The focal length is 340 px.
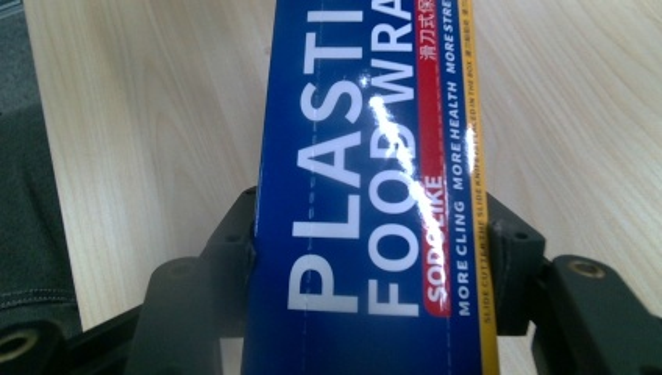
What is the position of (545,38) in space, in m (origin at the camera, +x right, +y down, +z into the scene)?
(0.146, -0.101, 0.229)

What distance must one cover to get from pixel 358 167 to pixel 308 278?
0.023 m

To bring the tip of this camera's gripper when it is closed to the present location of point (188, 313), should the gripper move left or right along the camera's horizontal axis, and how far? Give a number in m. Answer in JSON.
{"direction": "left", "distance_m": 0.032}

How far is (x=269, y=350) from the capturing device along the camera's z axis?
6.3 centimetres

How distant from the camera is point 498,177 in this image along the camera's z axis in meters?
0.200

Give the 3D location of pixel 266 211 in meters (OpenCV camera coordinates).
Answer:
(-0.013, 0.005, 0.068)

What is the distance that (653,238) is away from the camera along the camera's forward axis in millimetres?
188

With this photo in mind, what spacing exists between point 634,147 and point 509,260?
20.6 centimetres

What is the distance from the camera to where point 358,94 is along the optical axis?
0.225ft

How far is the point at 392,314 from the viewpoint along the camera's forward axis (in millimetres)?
62

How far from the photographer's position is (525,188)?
197 mm

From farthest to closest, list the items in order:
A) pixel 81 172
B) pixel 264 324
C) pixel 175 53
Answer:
pixel 175 53, pixel 81 172, pixel 264 324

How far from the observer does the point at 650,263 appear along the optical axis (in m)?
0.184

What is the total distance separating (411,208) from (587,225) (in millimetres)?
181

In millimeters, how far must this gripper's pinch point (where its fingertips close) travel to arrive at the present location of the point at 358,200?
47

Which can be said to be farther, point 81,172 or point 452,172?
point 81,172

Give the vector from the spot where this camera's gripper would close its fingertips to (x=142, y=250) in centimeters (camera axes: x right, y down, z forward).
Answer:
(-11.5, 2.9, 7.8)

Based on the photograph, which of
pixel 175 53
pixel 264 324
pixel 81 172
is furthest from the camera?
pixel 175 53

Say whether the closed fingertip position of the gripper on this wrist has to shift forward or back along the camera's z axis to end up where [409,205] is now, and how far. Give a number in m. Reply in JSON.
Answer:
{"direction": "back", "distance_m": 0.047}

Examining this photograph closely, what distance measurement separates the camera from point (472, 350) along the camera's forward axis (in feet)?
0.200

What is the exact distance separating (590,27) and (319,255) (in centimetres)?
27.4

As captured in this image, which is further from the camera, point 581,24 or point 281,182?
point 581,24

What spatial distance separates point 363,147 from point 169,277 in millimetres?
44

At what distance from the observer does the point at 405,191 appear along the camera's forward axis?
0.216 feet

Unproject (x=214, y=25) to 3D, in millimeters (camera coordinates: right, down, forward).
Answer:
(-81, -113, 236)

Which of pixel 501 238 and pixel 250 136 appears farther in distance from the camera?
pixel 250 136

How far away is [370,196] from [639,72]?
25.8 cm
